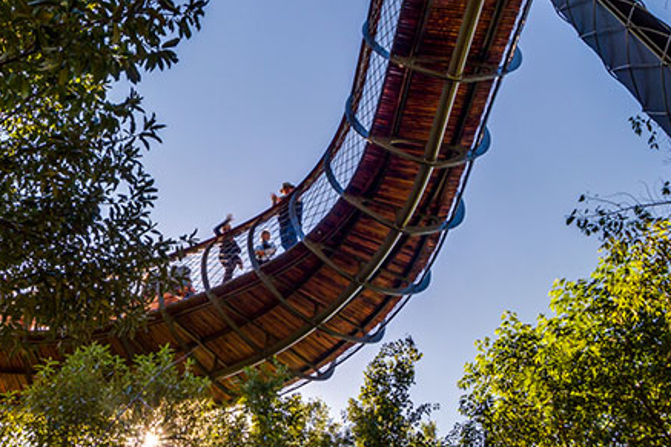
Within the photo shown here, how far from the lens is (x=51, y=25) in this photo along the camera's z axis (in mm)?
2640

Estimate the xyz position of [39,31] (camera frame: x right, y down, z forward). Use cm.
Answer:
(-135, -87, 258)

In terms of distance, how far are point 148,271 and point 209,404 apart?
4.59 meters

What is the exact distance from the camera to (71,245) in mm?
3736

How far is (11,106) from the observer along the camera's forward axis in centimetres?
369

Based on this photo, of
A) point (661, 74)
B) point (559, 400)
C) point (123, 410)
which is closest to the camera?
point (661, 74)

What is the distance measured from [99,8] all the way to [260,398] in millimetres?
6264

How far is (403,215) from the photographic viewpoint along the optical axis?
9036 mm

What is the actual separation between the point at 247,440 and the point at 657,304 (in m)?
5.25

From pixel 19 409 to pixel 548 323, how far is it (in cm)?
718

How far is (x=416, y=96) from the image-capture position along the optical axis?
27.2 ft

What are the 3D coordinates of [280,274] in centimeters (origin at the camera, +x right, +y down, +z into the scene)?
(-95, 81, 988)

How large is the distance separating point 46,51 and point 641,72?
418 cm

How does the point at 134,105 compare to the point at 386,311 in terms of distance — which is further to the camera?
the point at 386,311

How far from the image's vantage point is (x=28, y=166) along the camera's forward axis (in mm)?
3721

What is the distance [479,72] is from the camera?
25.6ft

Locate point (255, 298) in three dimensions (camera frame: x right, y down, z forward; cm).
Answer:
(-139, 125, 1016)

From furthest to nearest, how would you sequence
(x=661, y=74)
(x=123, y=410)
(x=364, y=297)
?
(x=364, y=297), (x=123, y=410), (x=661, y=74)

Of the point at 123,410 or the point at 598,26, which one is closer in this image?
the point at 598,26

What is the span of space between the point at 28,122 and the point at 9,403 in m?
4.86

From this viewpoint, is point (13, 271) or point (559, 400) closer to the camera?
point (13, 271)

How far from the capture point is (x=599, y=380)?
7787 mm

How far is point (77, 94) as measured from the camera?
378 cm
